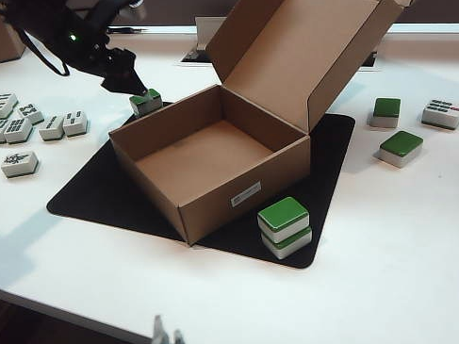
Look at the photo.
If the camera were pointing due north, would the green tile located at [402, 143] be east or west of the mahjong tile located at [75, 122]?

east

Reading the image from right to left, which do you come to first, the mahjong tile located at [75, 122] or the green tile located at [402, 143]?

the green tile

